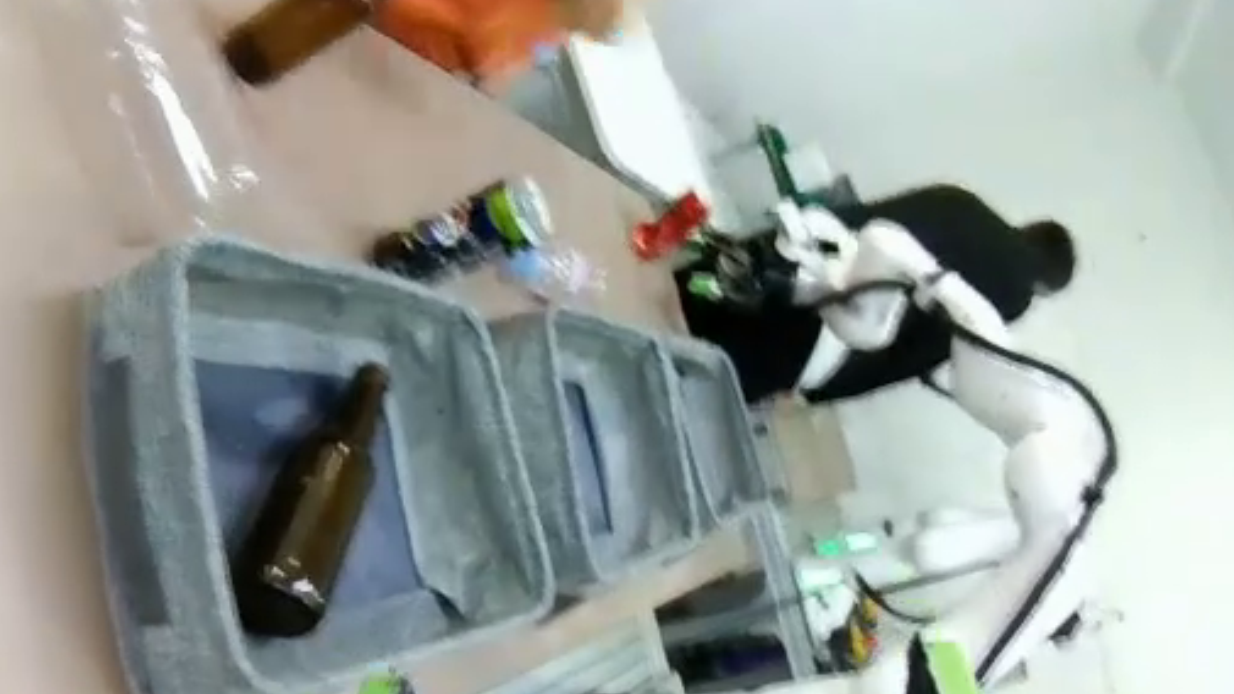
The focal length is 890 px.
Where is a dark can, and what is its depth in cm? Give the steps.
Pixel: (502, 221)
Endpoints: (450, 209), (470, 269)
Size in pixels = √((470 − 450)² + (269 − 209)²) = 63 px
Real size ≈ 4.7 cm
Depth = focal length × real size / size in pixels = 890 × 4.7 / 63 = 66.4 cm
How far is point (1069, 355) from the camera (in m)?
3.076
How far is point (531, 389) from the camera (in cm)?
64.7
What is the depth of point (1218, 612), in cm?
258.3
